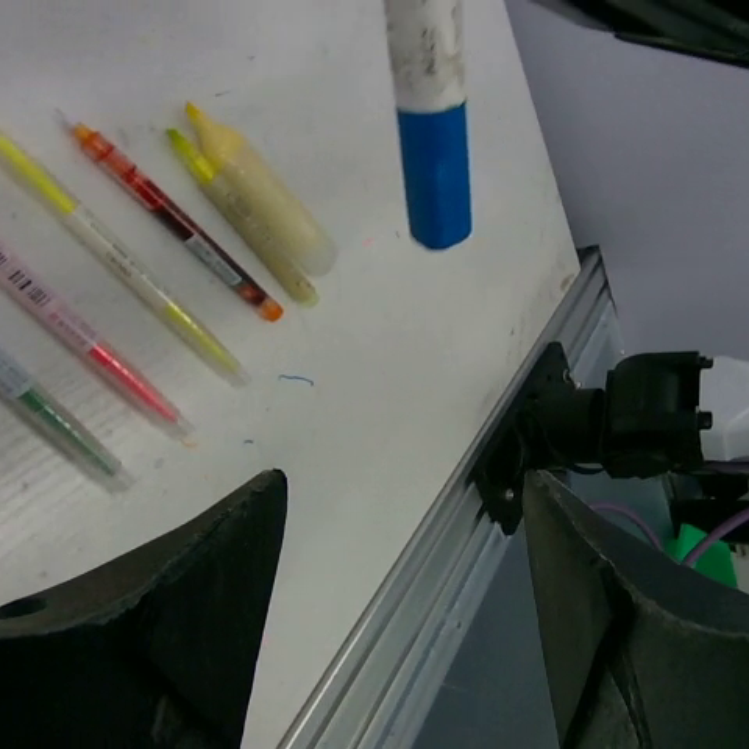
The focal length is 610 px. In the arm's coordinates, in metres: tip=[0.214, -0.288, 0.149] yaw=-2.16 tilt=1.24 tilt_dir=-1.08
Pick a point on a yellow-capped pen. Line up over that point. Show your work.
Yellow-capped pen: at (25, 170)
Spot straight below the gripper: (111, 474)
Error right in the picture: about -0.040 m
Error up in the picture: about 0.105 m
Picture right, in the arm's axes = (cos(yaw), sin(yaw)) = (cos(-2.16), sin(-2.16)) = (-0.556, -0.831)
Picture up, in the arm's axes = (-sin(yaw), cos(yaw)) = (0.831, -0.556)
Move = error right * picture right + error up * picture up = -0.040 * (-0.556, -0.831) + 0.105 * (0.831, -0.556) = (0.109, -0.025) m
Target = tip + move = (0.214, -0.288) + (0.109, -0.025) = (0.323, -0.313) m
Distance to move = sqrt(0.109^2 + (-0.025)^2) = 0.112 m
Lined up already (within 0.02 m)? 0.112 >= 0.02, so no
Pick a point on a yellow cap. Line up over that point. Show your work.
Yellow cap: at (198, 167)
Spot straight below the gripper: (111, 474)
Error right in the picture: about 0.026 m
Error up in the picture: about 0.135 m
Picture right, in the arm's axes = (cos(yaw), sin(yaw)) = (cos(-2.16), sin(-2.16)) = (-0.556, -0.831)
Picture up, in the arm's axes = (-sin(yaw), cos(yaw)) = (0.831, -0.556)
Move = error right * picture right + error up * picture up = 0.026 * (-0.556, -0.831) + 0.135 * (0.831, -0.556) = (0.098, -0.097) m
Target = tip + move = (0.214, -0.288) + (0.098, -0.097) = (0.312, -0.385) m
Distance to move = sqrt(0.098^2 + (-0.097)^2) = 0.138 m
Lined up already (within 0.02 m)? 0.138 >= 0.02, so no
